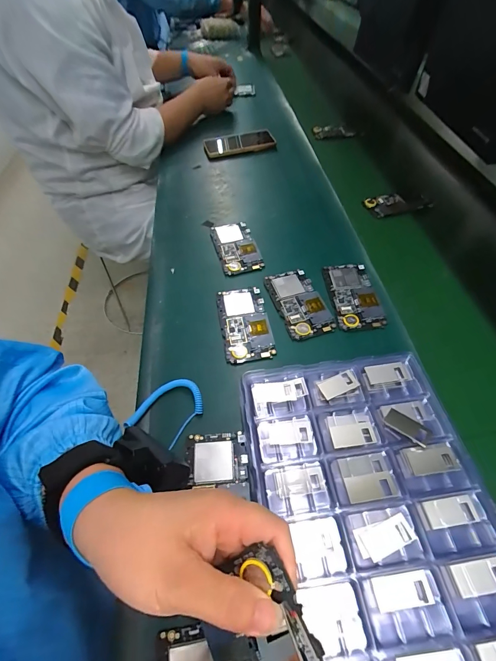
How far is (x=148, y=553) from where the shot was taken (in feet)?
0.572

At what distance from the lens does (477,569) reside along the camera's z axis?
268 mm

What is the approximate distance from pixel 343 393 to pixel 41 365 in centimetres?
30.3

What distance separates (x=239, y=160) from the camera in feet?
2.513

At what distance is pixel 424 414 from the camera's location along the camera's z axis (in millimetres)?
351

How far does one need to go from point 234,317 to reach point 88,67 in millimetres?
522

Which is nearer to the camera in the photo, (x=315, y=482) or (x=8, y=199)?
(x=315, y=482)

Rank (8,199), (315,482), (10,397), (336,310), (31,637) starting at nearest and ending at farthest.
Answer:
1. (31,637)
2. (10,397)
3. (315,482)
4. (336,310)
5. (8,199)

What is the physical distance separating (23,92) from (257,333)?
2.325ft

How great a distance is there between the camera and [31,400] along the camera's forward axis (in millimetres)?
281

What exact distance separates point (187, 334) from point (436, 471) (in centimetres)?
32.5

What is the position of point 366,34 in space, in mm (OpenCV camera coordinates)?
(377, -944, 1065)

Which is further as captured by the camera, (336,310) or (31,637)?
(336,310)

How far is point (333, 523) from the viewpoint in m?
0.293

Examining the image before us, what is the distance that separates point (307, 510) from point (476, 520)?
0.474 feet

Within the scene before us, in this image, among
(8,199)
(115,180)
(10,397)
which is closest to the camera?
(10,397)

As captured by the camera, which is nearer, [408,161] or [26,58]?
[26,58]

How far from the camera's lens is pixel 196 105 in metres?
0.876

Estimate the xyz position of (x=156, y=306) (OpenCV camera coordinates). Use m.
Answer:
(-0.135, -0.036, 0.492)

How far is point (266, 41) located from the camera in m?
1.337

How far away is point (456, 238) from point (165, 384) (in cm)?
71.5

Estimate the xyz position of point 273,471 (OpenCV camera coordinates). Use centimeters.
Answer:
(2.4, 13.4, 31.8)

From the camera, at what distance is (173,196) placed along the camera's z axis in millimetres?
664
